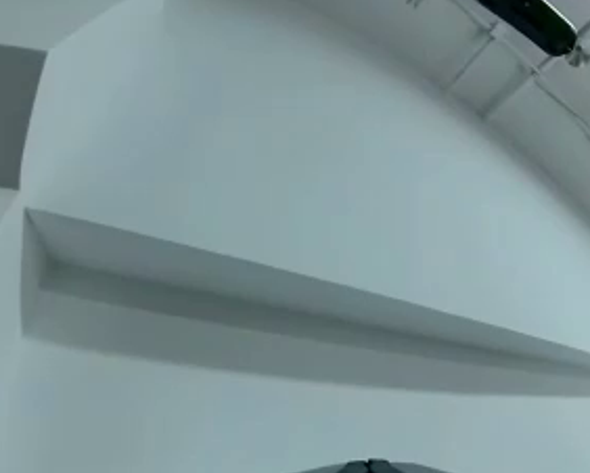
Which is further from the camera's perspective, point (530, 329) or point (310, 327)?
point (530, 329)

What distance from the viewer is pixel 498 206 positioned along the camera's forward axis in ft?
3.58

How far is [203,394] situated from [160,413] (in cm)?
7.8

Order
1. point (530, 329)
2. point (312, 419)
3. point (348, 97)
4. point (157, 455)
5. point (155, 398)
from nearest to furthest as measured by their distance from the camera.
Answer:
point (157, 455) < point (155, 398) < point (312, 419) < point (530, 329) < point (348, 97)

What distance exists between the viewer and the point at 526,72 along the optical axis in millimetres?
1499

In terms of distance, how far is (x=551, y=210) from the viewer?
1.47 m

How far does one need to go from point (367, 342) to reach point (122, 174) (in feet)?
1.89

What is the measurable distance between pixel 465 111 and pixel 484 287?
52.78 inches

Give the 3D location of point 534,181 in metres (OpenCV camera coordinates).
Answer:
(1.419, -0.411, 1.618)

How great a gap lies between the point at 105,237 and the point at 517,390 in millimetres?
1134

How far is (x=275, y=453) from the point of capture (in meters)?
0.46

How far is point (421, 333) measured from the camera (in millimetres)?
720

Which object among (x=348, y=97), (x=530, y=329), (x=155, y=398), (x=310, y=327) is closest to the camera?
(x=155, y=398)

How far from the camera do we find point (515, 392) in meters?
0.75

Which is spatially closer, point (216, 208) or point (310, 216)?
point (216, 208)

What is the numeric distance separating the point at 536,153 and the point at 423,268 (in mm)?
2001

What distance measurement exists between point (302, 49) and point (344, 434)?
1204 mm

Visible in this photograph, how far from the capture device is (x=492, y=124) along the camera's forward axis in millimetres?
1806

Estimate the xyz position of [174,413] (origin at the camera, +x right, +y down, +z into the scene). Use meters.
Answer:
(-0.205, 0.272, 0.452)

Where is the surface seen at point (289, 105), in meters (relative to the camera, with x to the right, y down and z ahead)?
(-0.019, -0.339, 0.831)

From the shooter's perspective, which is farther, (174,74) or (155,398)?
(174,74)

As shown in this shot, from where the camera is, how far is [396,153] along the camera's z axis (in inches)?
36.47

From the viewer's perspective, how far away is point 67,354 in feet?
1.47
